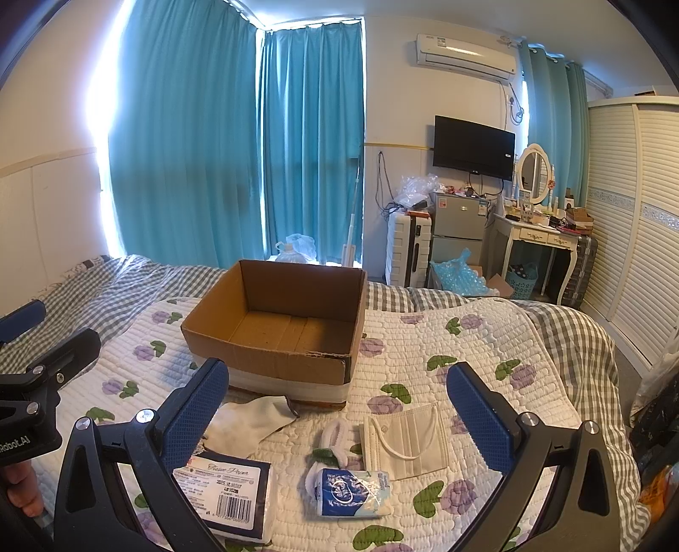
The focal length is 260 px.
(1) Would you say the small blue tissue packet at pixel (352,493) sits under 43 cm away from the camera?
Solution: Yes.
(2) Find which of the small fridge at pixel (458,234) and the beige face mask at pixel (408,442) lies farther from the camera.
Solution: The small fridge.
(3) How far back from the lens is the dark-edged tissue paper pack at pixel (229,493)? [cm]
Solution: Approx. 15.9 cm.
